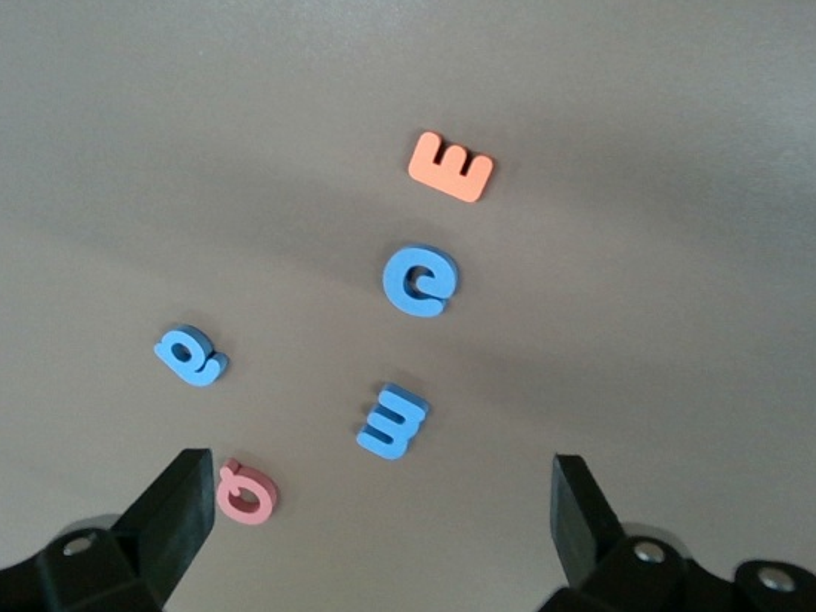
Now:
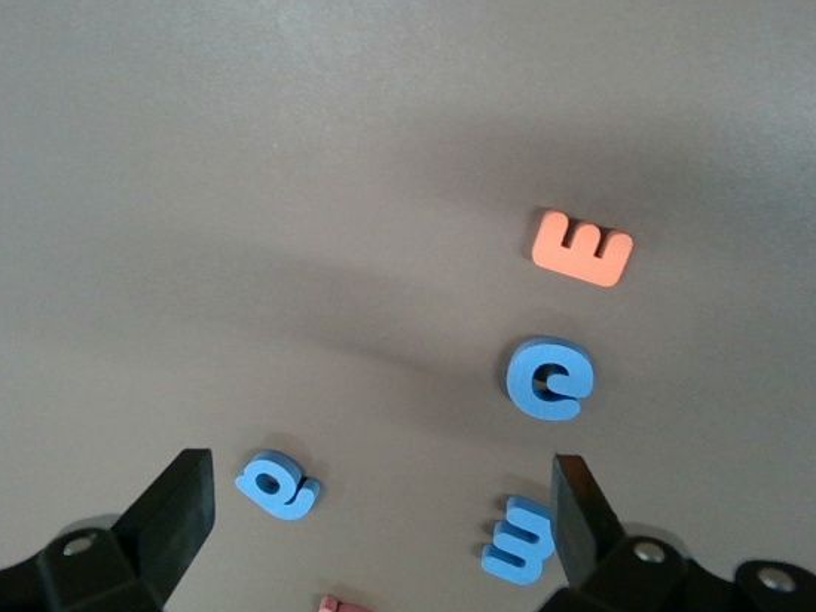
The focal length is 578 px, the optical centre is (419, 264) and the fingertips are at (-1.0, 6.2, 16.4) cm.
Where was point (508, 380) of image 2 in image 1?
[384, 278]
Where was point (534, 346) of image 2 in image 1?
[407, 250]
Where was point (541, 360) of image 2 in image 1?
[412, 262]
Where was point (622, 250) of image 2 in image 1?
[483, 171]
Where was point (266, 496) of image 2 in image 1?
[179, 364]
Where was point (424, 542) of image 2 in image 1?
[311, 417]
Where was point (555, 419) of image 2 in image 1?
[421, 315]
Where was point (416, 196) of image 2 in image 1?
[317, 109]
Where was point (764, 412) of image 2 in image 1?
[600, 327]
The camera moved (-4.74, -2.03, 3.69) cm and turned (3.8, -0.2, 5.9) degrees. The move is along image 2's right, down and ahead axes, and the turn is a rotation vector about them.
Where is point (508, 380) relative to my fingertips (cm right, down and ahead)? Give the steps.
Same point in image 1: (384, 278)
Lens distortion: small
Corrected for the turn = (384, 278) rotated by (-3.8, 0.2, -5.9) degrees = (389, 320)
Shift in x = 389 - 508 = -119 px
Pixels from centre = 389 - 419 = -30 px
Depth = (focal length * move right - pixels from centre * move ahead) / shift = (578 * (-4.74) - (-30) * 3.69) / (-119) = (-2739.72 - (-110.7)) / (-119) = -2629.02 / (-119) = 22.1 cm
Right of the camera = (x - centre x) * depth / focal length = (508 - 419) * 22.1 / 578 = 3.4 cm
Down from the camera = (y - centre y) * depth / focal length = (380 - 264) * 22.1 / 578 = 4.4 cm
From the fingertips = (right, down, depth) - fingertips = (3.4, 4.4, 22.1) - (-1.0, 6.2, 16.4) = (4.4, -1.8, 5.7) cm
Would closing now pinch that exact spot? no
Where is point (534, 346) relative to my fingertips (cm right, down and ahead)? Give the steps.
Same point in image 1: (407, 250)
Lens distortion: small
Corrected for the turn = (407, 250) rotated by (-3.8, 0.2, -5.9) degrees = (410, 289)
Shift in x = 410 - 534 = -124 px
Pixels from centre = 410 - 419 = -9 px
Depth = (focal length * move right - pixels from centre * move ahead) / shift = (578 * (-4.74) - (-9) * 3.69) / (-124) = (-2739.72 - (-33.21)) / (-124) = -2706.51 / (-124) = 21.8 cm
Right of the camera = (x - centre x) * depth / focal length = (534 - 419) * 21.8 / 578 = 4.3 cm
Down from the camera = (y - centre y) * depth / focal length = (346 - 264) * 21.8 / 578 = 3.1 cm
From the fingertips = (right, down, depth) - fingertips = (4.3, 3.1, 21.8) - (-1.0, 6.2, 16.4) = (5.3, -3.1, 5.4) cm
Would closing now pinch that exact spot? no
